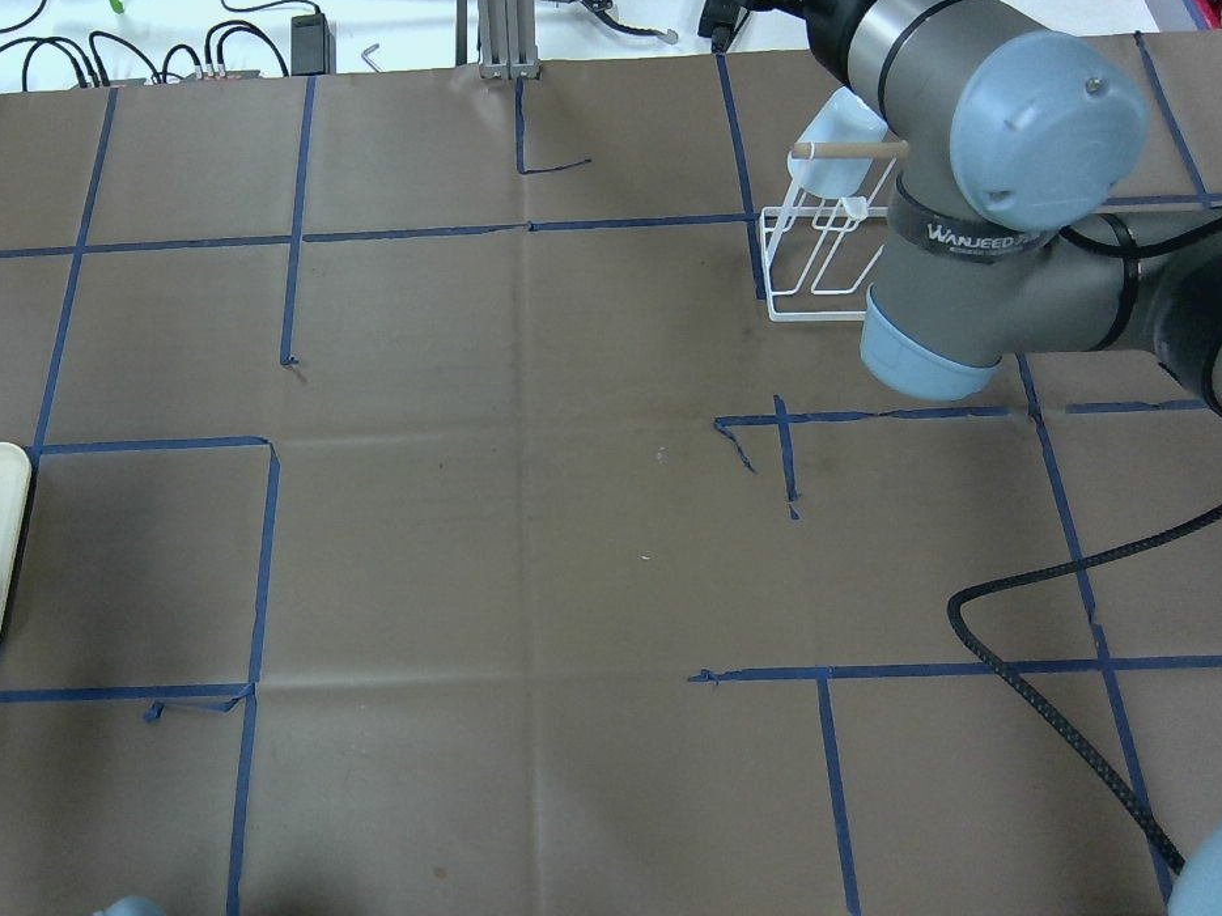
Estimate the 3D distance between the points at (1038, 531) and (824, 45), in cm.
51.4
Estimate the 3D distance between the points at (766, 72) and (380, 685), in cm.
79.8
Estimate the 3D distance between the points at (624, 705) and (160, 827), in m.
0.40
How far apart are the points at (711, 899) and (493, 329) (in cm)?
55.1
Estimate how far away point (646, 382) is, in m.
0.90
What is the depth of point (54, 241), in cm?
101.2
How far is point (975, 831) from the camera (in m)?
0.72
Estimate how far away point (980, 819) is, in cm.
72.3
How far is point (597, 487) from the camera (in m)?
0.86
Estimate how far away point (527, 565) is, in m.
0.83
